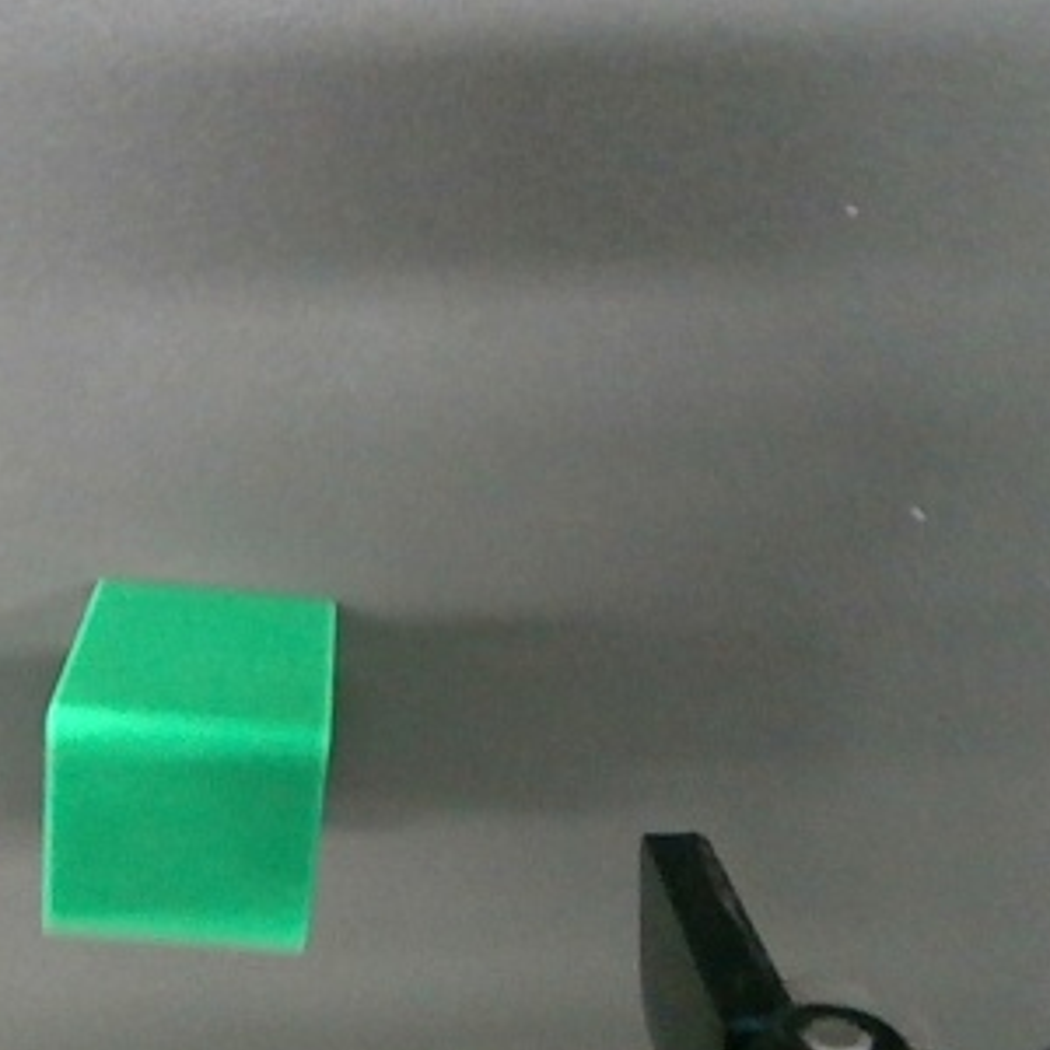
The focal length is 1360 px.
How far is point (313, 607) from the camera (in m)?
0.197
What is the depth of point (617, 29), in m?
0.170
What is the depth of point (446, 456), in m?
0.191
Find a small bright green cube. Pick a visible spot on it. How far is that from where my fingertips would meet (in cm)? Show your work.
Where the fingertips would meet: pixel (303, 944), depth ≈ 16.4 cm
Small bright green cube: pixel (187, 733), depth ≈ 17.0 cm
Ahead = object depth − fingertip depth = 17.0 − 16.4 = 0.6 cm
Right of the fingertips ≈ -1.5 cm
Down from the fingertips ≈ -2.4 cm
Straight-line distance = √(ahead² + right² + down²) = √(0.6² + (-1.5)² + (-2.4)²) = 2.9 cm
